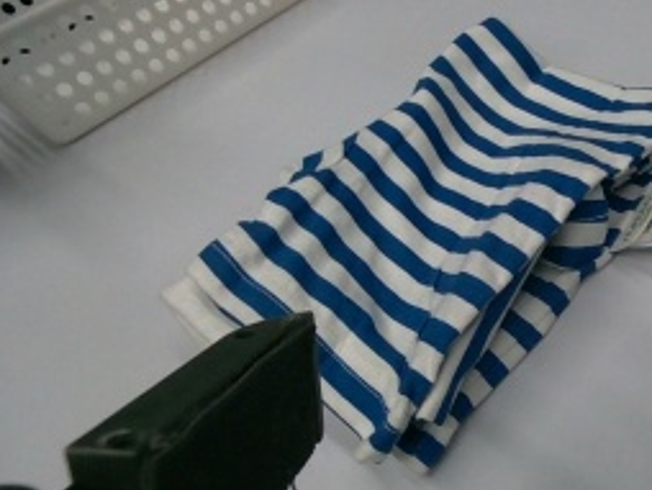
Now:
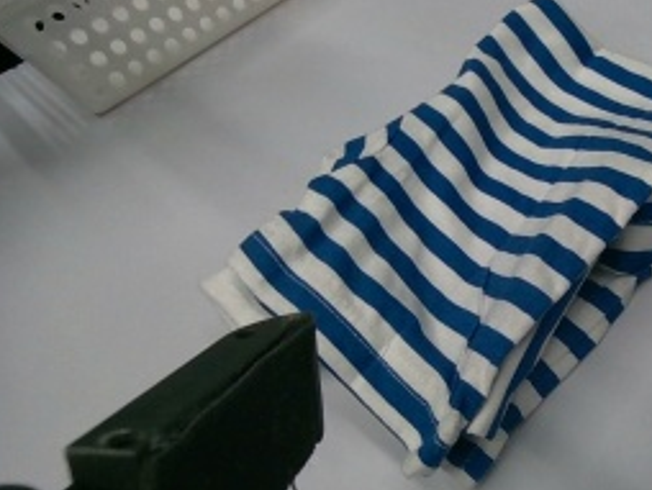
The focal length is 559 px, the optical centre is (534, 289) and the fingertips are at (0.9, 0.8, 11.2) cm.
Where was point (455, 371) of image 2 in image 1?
[405, 362]
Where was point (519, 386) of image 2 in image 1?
[467, 374]
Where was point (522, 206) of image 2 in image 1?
[472, 211]
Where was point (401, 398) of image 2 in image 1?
[355, 391]
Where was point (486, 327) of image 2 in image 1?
[434, 319]
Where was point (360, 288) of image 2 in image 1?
[316, 290]
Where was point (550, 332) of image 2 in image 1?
[497, 322]
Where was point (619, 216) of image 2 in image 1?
[558, 212]
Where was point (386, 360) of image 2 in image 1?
[340, 356]
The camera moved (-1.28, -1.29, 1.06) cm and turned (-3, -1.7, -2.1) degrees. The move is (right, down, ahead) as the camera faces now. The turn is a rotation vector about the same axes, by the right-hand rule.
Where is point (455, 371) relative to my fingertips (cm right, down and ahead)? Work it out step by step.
Match in image 1: (405, 362)
Lens distortion: small
With the camera's turn undone = (405, 362) rotated by (3, 1.7, 2.1) degrees = (421, 328)
Shift in y = 328 - 371 = -43 px
Pixels from centre = 328 - 289 = 39 px
Depth = (focal length * move down - pixels from centre * move ahead) / shift = (559 * (-1.29) - 39 * 1.06) / (-43) = (-721.11 - 41.34) / (-43) = -762.45 / (-43) = 17.7 cm
Right of the camera = (x - centre x) * depth / focal length = (455 - 534) * 17.7 / 559 = -2.5 cm
Down from the camera = (y - centre y) * depth / focal length = (371 - 289) * 17.7 / 559 = 2.6 cm
From the fingertips = (right, down, depth) - fingertips = (-2.5, 2.6, 17.7) - (0.9, 0.8, 11.2) = (-3.4, 1.8, 6.5) cm
Is that point where the fingertips would close? no
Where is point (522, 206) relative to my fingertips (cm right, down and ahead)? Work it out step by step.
Match in image 1: (472, 211)
Lens distortion: small
With the camera's turn undone = (472, 211) rotated by (3, 1.7, 2.1) degrees = (492, 179)
Shift in x = 492 - 522 = -30 px
Pixels from centre = 492 - 534 = -42 px
Depth = (focal length * move right - pixels from centre * move ahead) / shift = (559 * (-1.28) - (-42) * 1.06) / (-30) = (-715.52 - (-44.52)) / (-30) = -671 / (-30) = 22.4 cm
Right of the camera = (x - centre x) * depth / focal length = (522 - 534) * 22.4 / 559 = -0.5 cm
Down from the camera = (y - centre y) * depth / focal length = (206 - 289) * 22.4 / 559 = -3.3 cm
From the fingertips = (right, down, depth) - fingertips = (-0.5, -3.3, 22.4) - (0.9, 0.8, 11.2) = (-1.4, -4.1, 11.2) cm
Is that point where the fingertips would close? no
